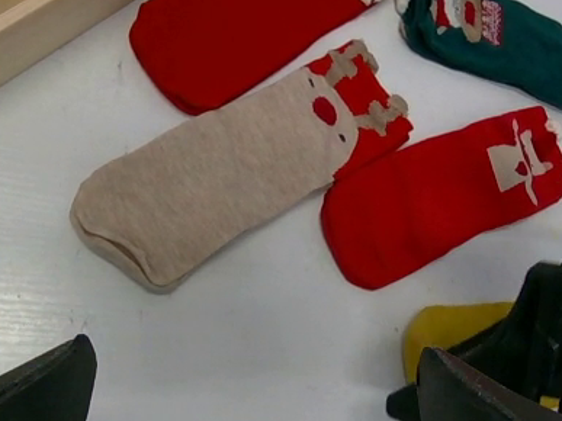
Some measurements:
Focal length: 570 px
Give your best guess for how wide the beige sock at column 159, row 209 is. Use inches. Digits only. 3.0
